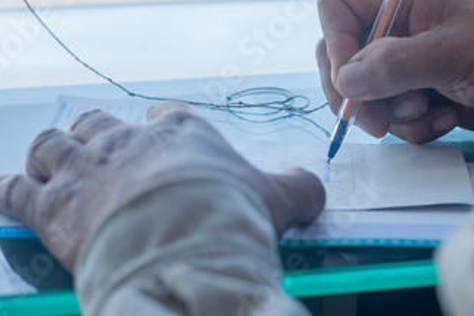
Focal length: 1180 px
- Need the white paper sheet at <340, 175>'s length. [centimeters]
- 17.3 centimeters
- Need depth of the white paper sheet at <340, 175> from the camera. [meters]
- 0.477 meters
